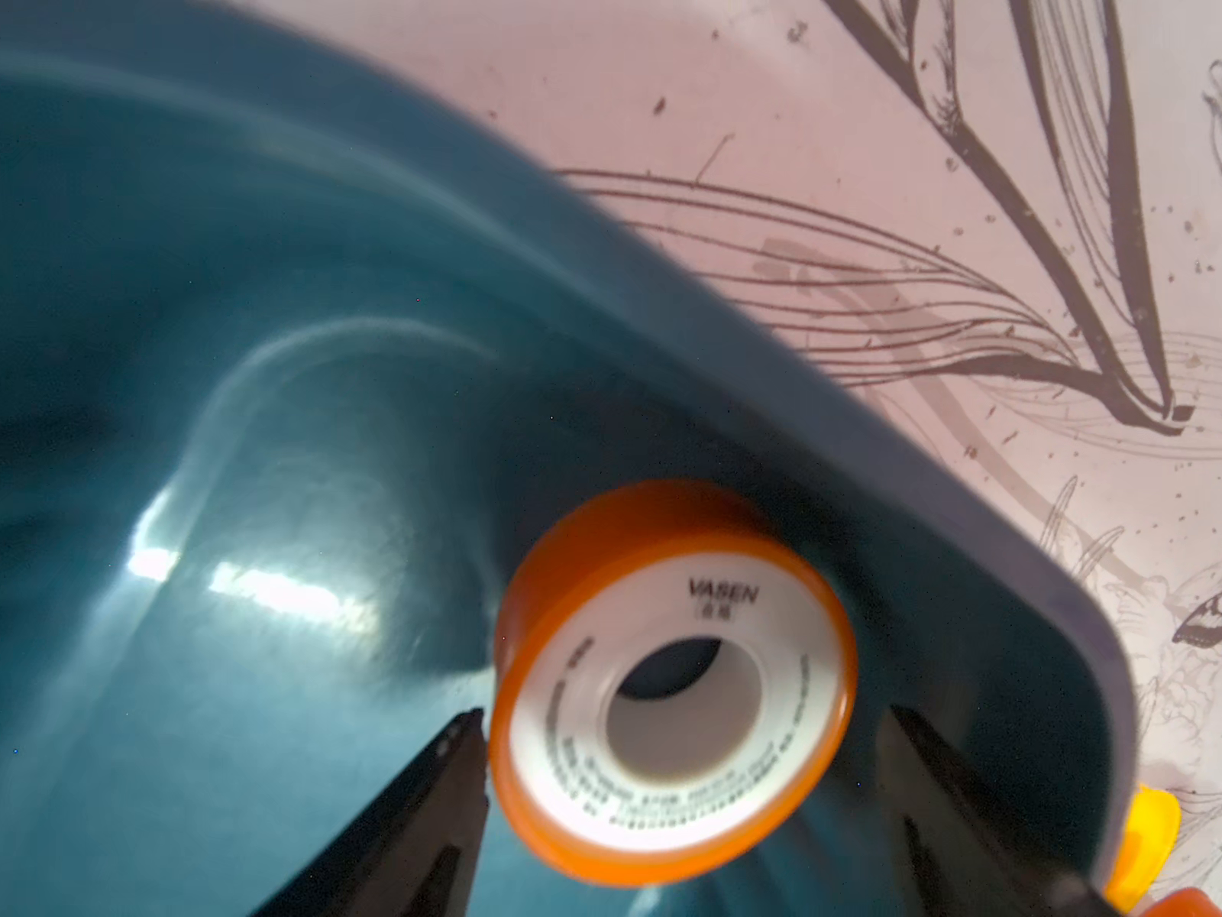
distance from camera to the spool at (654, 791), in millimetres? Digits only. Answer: 96
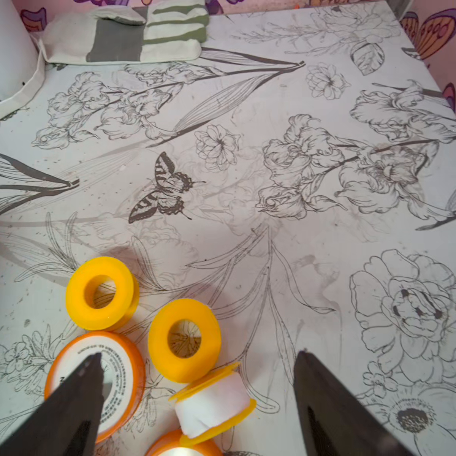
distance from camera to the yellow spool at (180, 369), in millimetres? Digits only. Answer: 195
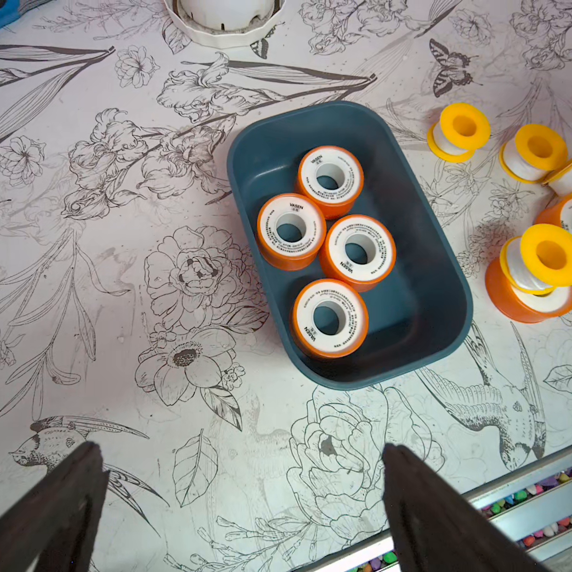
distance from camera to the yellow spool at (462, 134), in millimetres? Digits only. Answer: 377
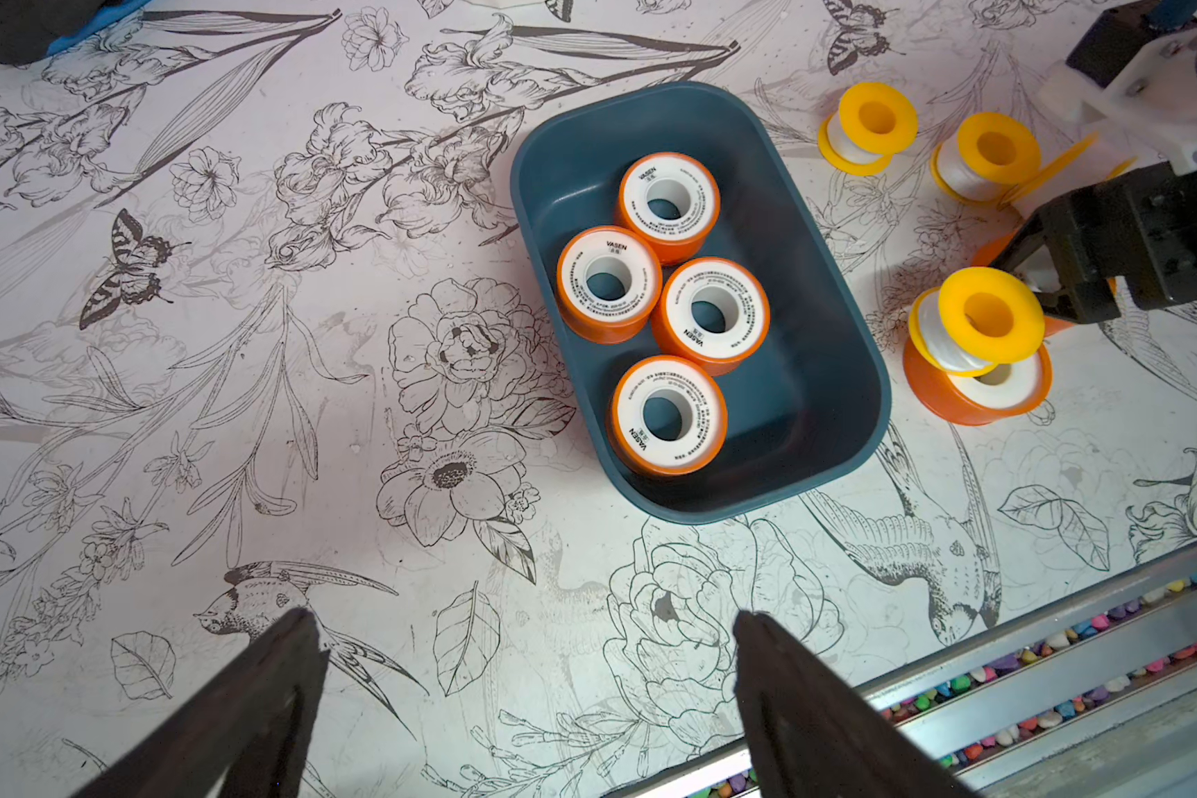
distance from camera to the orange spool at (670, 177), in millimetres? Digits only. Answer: 333
